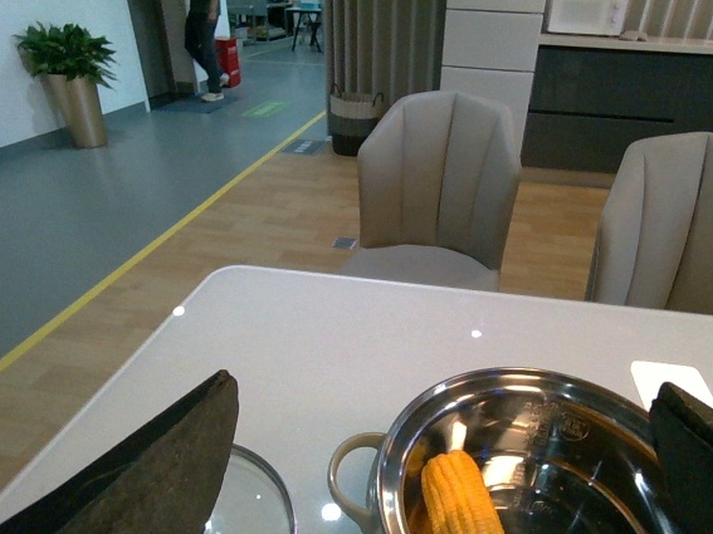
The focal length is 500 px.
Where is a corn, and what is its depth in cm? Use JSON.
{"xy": [465, 524], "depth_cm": 33.9}
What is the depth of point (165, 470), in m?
0.07
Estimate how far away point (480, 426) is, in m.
0.42
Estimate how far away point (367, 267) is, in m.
1.50
